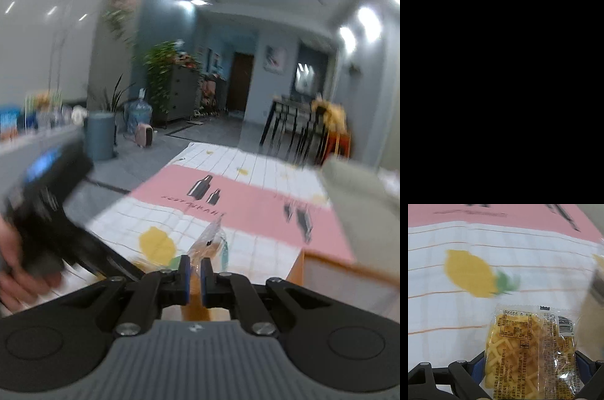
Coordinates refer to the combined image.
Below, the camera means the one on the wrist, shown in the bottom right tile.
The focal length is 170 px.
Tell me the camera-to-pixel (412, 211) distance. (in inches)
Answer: About 11.3 in.
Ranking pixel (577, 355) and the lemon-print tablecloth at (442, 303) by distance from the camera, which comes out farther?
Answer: The lemon-print tablecloth at (442, 303) is more distant.
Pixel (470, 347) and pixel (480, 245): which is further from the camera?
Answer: Pixel (480, 245) is further away.
